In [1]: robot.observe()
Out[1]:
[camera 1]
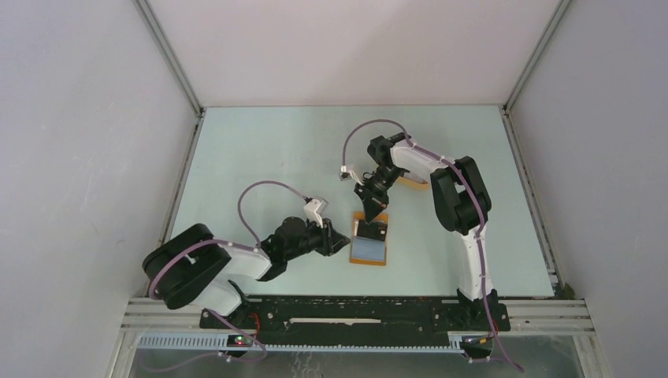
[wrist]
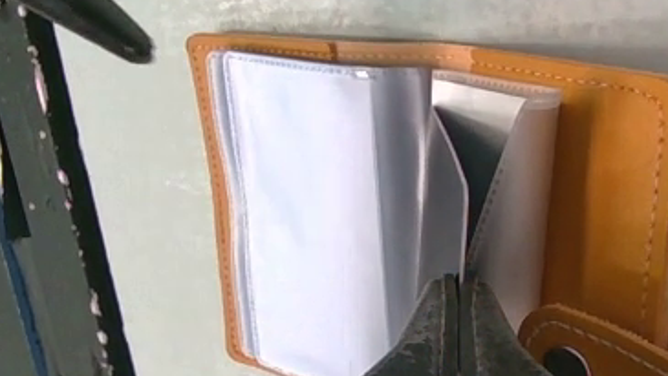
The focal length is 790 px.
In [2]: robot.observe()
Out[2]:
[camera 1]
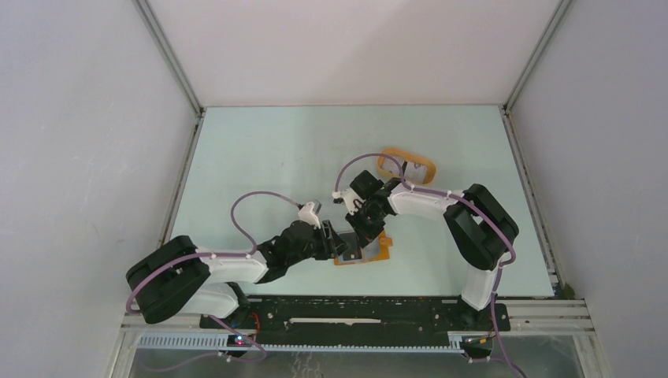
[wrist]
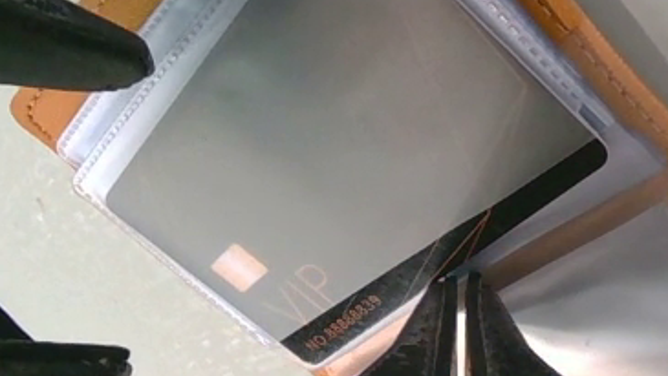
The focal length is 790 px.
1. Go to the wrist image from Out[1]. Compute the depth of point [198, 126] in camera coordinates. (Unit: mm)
255 mm.
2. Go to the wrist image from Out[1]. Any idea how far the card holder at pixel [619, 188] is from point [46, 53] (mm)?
238 mm.
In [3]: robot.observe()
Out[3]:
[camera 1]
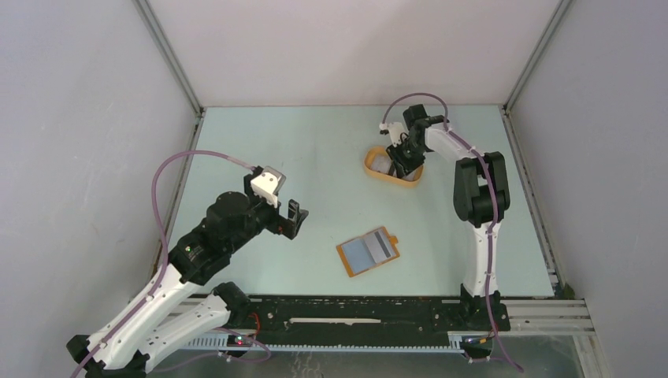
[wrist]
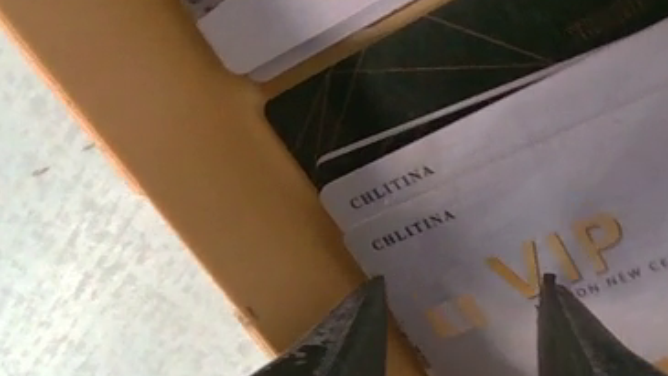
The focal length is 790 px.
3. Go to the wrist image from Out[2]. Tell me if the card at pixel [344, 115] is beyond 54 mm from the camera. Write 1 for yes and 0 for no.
1
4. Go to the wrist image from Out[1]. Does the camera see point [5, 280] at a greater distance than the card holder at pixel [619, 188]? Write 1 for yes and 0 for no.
1
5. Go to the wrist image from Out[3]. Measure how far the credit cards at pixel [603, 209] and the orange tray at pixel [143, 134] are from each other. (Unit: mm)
78 mm.
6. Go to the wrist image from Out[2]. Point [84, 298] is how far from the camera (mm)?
213 mm.
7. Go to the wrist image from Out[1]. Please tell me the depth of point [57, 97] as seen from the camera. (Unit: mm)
313 mm.
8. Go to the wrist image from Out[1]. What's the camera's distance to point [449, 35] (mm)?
177 mm.
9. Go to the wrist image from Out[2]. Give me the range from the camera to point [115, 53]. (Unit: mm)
120 mm.
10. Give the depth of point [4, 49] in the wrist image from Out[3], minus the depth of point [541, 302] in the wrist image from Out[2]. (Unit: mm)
38 mm.
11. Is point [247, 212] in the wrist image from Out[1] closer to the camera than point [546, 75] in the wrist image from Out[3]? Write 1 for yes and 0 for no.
0
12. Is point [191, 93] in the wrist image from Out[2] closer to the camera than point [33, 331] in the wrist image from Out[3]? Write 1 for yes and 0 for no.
1
